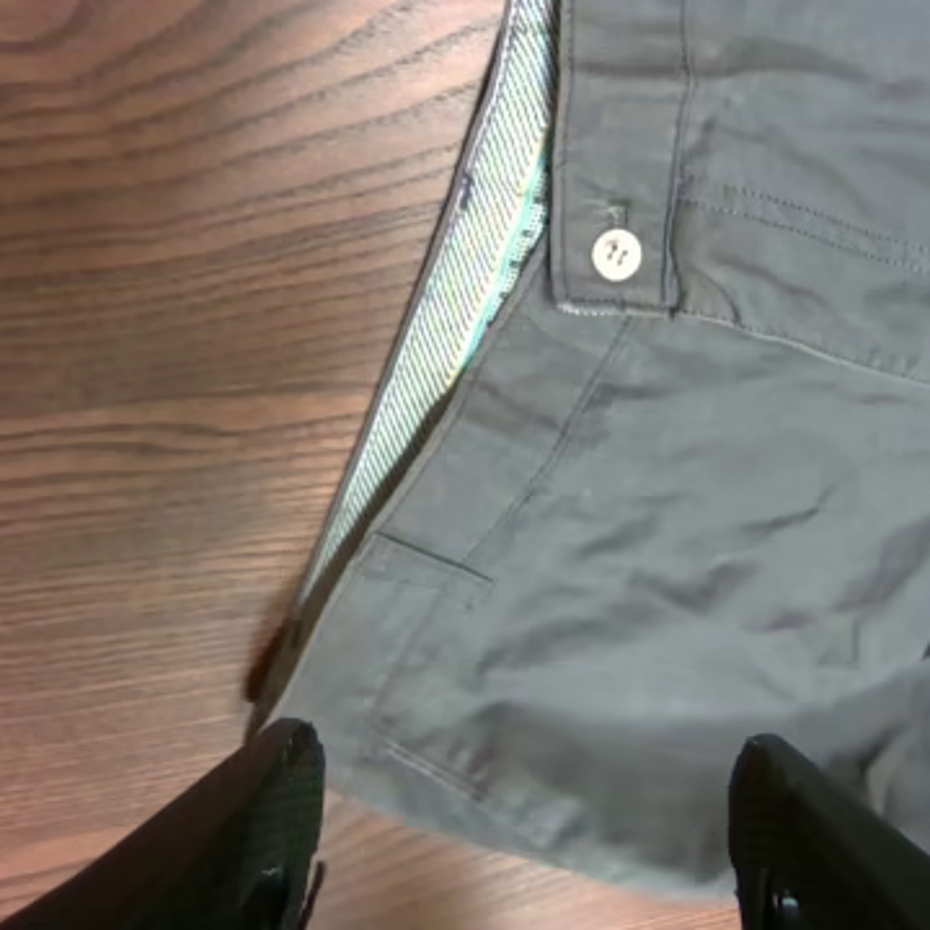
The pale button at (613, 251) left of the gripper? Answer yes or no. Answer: no
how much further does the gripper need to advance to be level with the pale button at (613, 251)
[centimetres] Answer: 19.1cm
